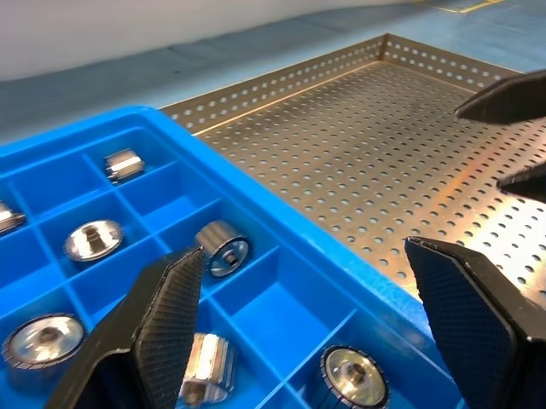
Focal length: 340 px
Pick the farther one: the spot at column 508, row 160 or the spot at column 261, row 20.
the spot at column 261, row 20

How far off is the spot at column 26, row 228 from whoever took this picture?
203 mm

Depth of the spot at column 263, row 75 from the viewer?
397 mm

dist the spot at column 261, row 20 to the spot at column 263, row 75?
322 mm

Let me know the depth of the spot at column 362, row 222.
270 mm

So how far away from us is the spot at column 400, row 218 in this picture?
276 mm

Distance from camera to the spot at column 298, row 385: does it exceed 70 mm?
yes

Between the spot at column 400, row 218 and the spot at column 26, row 228, what's the distance?
266 mm

